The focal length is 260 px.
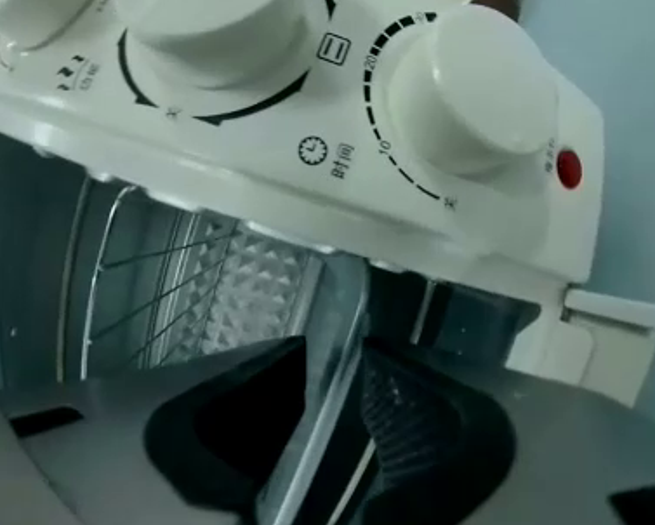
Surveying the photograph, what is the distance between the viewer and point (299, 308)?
12.36 inches

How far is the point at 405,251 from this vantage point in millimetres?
62

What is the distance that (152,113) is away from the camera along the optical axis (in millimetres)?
44

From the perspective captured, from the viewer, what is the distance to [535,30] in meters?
0.117

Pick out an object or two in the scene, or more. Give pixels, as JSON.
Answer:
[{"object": "baking tray", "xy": [325, 383]}]

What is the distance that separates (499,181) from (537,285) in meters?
0.039

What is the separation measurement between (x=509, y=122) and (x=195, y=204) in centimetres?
6.8

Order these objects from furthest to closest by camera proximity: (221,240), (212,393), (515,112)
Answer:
(221,240)
(212,393)
(515,112)

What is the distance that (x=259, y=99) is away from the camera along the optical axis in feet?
0.152

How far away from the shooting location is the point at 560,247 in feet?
0.212

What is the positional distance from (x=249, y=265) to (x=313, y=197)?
264 millimetres

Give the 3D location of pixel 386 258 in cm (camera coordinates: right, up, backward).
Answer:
(1.4, 0.1, -6.2)

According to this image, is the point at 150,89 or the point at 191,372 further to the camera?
the point at 191,372

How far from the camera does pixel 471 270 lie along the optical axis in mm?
66

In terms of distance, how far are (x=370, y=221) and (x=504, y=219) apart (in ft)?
0.118

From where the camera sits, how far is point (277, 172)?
51 millimetres

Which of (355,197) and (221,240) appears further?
(221,240)

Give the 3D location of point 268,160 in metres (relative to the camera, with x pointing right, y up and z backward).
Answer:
(-0.012, 0.020, -0.050)
